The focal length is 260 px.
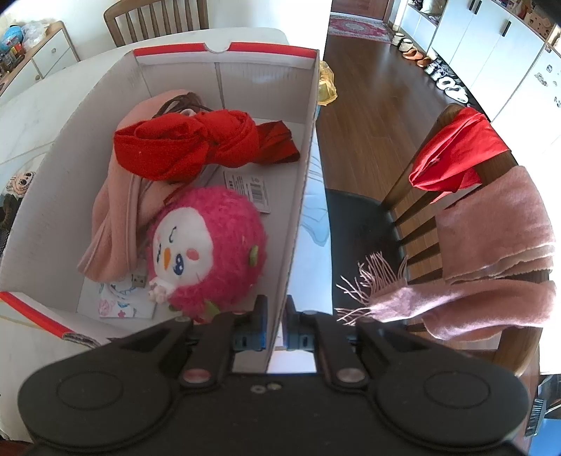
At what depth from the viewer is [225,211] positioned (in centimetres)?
16.3

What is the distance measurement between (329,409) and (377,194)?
3.958 feet

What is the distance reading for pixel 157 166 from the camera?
15.8 centimetres

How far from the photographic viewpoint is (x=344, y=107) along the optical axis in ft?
4.44

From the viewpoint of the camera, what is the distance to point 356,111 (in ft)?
4.41

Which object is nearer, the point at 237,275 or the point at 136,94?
the point at 237,275

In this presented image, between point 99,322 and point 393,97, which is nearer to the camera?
point 99,322

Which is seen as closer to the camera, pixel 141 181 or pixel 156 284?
pixel 156 284

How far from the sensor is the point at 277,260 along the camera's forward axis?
0.777 feet

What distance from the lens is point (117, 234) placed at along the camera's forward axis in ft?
0.57

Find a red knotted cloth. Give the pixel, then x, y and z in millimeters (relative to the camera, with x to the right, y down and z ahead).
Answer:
[189,143], at (-60, -66, 163)

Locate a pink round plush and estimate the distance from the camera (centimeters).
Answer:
[206,246], 15.2 centimeters

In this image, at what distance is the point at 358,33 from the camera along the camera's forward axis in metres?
1.79

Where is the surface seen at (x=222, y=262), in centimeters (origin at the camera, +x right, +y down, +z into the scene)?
(-3.4, 1.3, 15.4)

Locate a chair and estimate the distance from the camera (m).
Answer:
(422, 229), 0.529 m

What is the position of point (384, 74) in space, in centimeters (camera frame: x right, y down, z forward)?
(78.6, -123.2, 154.1)

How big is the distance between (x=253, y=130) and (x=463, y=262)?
394 mm

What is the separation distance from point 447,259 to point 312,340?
42.2 cm

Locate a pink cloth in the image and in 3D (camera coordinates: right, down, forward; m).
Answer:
(115,217), at (-0.125, -0.018, 0.173)

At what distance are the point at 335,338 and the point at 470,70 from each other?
223.2 centimetres

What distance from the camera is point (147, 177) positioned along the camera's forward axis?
0.16m
